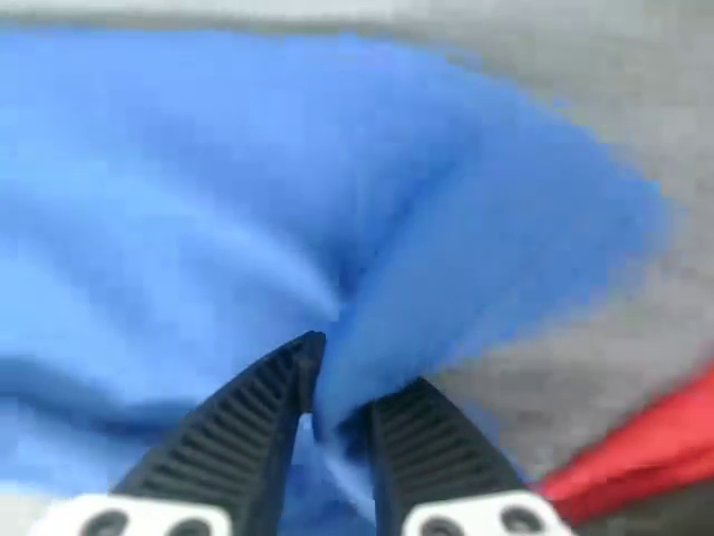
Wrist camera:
Quick one: the surface at <621, 321> or the surface at <195, 141>, which is farther out from the camera?
The surface at <621, 321>

Quick one: the surface at <483, 450> or the surface at <287, 230>, which is farther out from the camera?
The surface at <287, 230>

the depth at the blue shirt seen at <224, 201>?
About 12.0 centimeters

Find the depth of the surface at <89, 240>.
About 12.4 centimeters

Find the distance between the surface at <283, 170> and the camera.
About 11.6 centimeters

